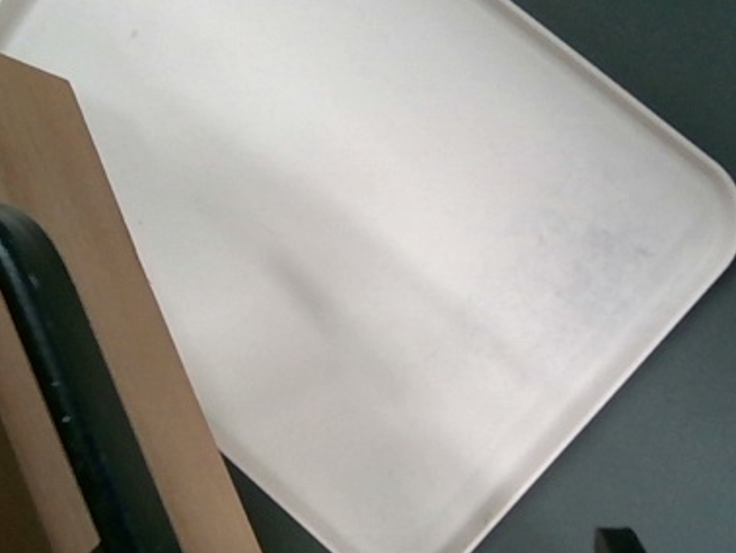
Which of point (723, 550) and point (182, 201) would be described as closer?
point (723, 550)

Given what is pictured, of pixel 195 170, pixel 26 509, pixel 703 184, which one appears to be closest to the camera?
pixel 26 509

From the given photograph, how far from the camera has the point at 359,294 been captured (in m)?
0.39

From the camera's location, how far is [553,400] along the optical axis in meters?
0.37

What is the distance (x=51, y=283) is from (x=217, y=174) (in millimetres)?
281

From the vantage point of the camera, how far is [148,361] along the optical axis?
0.692 feet

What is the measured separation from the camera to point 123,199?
0.42 metres

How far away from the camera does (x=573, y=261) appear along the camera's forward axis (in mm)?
361

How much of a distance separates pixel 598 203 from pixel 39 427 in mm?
273

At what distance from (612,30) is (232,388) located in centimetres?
26.5

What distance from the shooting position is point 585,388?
0.36 metres

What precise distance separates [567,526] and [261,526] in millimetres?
163

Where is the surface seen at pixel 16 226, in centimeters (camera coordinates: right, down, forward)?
(-6.0, -0.8, 13.1)

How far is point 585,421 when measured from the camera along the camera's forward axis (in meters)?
0.36

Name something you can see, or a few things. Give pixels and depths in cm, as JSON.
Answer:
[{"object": "handle", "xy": [73, 404], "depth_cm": 12.1}]

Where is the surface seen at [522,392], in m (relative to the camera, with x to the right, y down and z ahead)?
(0.077, 0.058, 0.370)

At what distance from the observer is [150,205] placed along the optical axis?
16.25 inches

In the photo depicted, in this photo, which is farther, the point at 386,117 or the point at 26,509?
the point at 386,117
